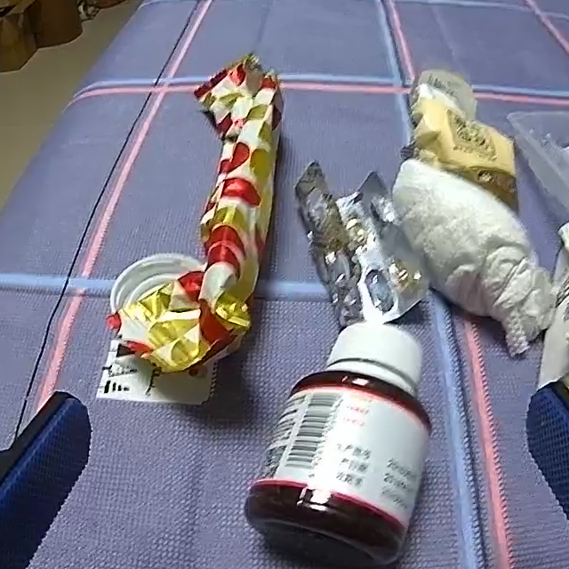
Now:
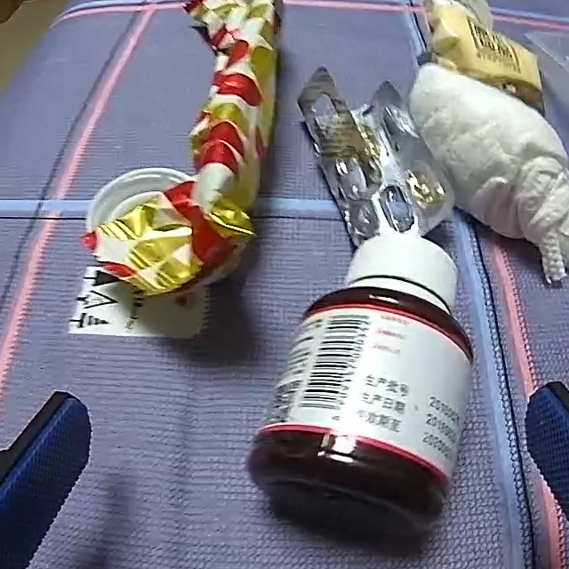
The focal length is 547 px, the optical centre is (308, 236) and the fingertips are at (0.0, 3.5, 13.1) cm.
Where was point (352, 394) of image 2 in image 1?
[325, 457]
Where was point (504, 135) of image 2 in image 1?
[471, 229]
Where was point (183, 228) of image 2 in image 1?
[193, 311]
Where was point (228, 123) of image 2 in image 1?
[230, 226]
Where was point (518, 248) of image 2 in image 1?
[486, 325]
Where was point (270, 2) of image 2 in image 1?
[269, 101]
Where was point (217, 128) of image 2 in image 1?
[220, 230]
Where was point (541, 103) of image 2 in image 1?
[515, 187]
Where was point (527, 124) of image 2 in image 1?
[492, 218]
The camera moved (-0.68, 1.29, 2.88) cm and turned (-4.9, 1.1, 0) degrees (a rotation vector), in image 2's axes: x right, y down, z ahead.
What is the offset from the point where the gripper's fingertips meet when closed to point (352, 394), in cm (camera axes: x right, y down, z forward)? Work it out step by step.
Match in image 1: (325, 457)
Lens distortion: significant, but it mostly cancels in the depth
Corrected for the turn = (325, 457) rotated by (4.9, -1.1, 0) degrees = (314, 404)
Shift in x = 314 - 352 = -38 px
Pixels from centre = 314 - 308 = 6 px
Depth = (focal length × move right - pixels from centre × move ahead) / shift = (547 × (-0.68) - 6 × 2.88) / (-38) = (-371.96 - 17.28) / (-38) = -389.24 / (-38) = 10.2 cm
Right of the camera = (x - centre x) × depth / focal length = (352 - 308) × 10.2 / 547 = 0.8 cm
Down from the camera = (y - centre y) × depth / focal length = (394 - 236) × 10.2 / 547 = 2.9 cm
From the fingertips = (right, down, depth) - fingertips = (0.8, 2.9, 10.2) - (0.0, 3.5, 13.1) = (0.8, -0.6, -2.9) cm
Between the fingers? maybe
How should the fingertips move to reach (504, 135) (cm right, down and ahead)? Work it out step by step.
Match in image 1: (471, 229)
Lens distortion: too large to triangulate
Depth ≈ 16.5 cm
Right of the camera ≈ 6.3 cm
Down from the camera ≈ -3.2 cm
From the fingertips = (right, down, depth) - fingertips = (6.3, -3.2, 16.5) - (0.0, 3.5, 13.1) = (6.3, -6.7, 3.4) cm
Between the fingers? no
